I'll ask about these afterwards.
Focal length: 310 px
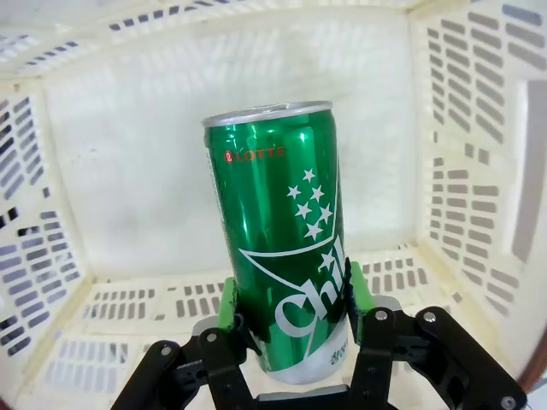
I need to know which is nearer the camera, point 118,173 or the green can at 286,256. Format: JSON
{"answer": "green can at 286,256"}
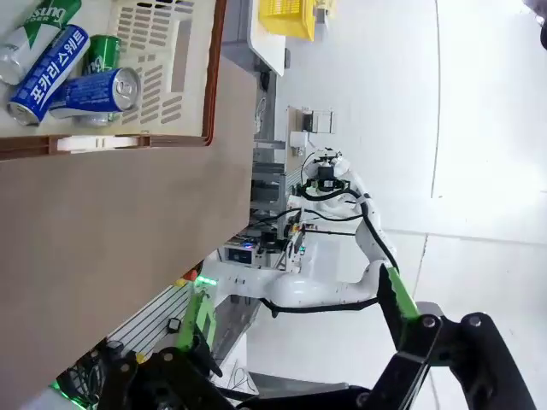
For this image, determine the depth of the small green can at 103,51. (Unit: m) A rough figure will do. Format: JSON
{"answer_m": 0.34}
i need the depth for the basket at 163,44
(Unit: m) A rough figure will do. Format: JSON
{"answer_m": 0.37}
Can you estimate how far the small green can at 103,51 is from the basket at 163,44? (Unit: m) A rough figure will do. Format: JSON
{"answer_m": 0.09}
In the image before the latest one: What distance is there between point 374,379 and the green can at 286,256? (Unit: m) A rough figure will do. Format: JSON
{"answer_m": 0.05}
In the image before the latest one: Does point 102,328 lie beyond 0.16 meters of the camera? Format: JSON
{"answer": true}
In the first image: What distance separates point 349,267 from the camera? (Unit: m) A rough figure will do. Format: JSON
{"answer_m": 0.14}
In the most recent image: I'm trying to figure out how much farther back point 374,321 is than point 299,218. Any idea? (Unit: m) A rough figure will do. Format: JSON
{"answer_m": 0.96}
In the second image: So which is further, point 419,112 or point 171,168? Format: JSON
{"answer": "point 419,112"}
